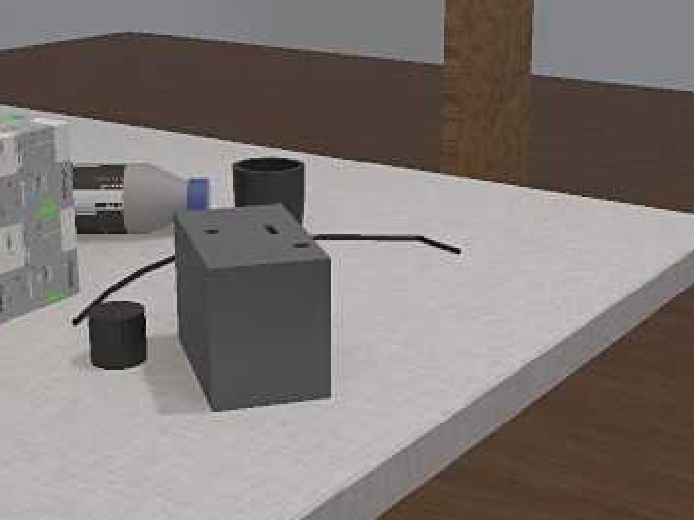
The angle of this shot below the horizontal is 17 degrees.
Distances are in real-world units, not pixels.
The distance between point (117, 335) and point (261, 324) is 96 mm.
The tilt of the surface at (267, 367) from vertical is 0 degrees.
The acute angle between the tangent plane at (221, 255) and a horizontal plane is 0 degrees.
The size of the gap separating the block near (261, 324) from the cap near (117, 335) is 21 mm.
